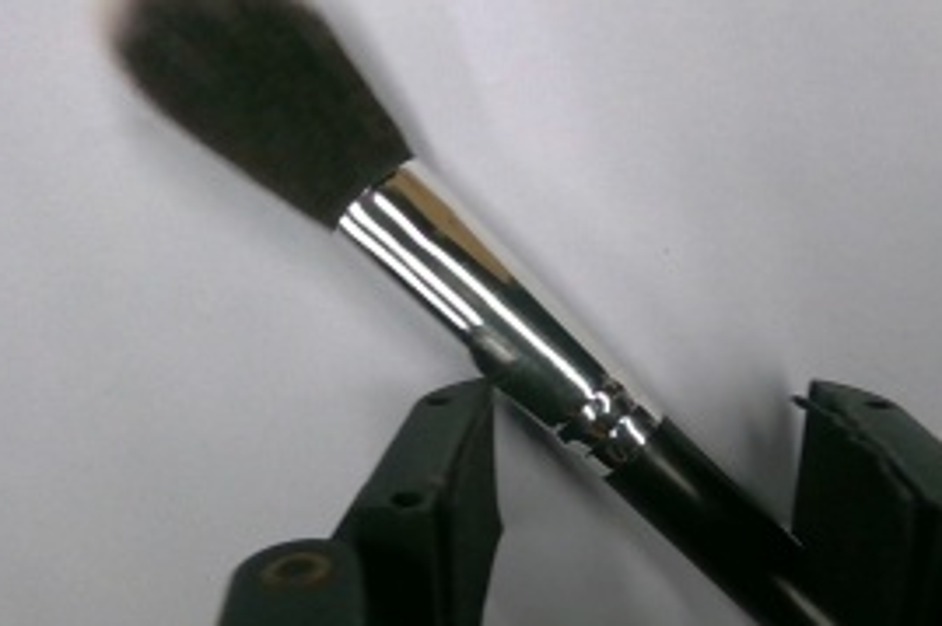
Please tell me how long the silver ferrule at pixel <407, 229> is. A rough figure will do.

5 centimeters

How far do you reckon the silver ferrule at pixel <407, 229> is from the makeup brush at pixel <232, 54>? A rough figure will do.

3 centimeters

